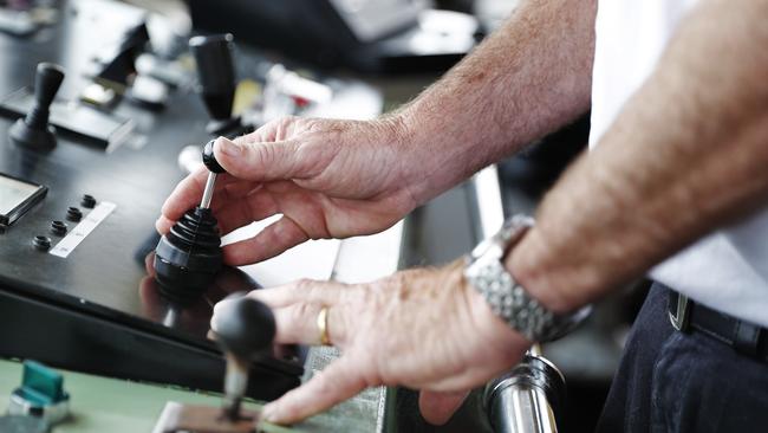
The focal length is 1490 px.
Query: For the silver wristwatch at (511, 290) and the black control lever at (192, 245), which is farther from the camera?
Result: the black control lever
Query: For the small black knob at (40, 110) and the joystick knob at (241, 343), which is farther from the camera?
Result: the small black knob
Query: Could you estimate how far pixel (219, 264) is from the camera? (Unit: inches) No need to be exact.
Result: 40 inches
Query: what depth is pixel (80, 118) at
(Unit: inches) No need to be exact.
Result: 48 inches
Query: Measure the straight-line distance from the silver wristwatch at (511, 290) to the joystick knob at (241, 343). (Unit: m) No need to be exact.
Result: 0.16 meters
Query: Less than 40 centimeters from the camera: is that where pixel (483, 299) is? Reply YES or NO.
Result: NO
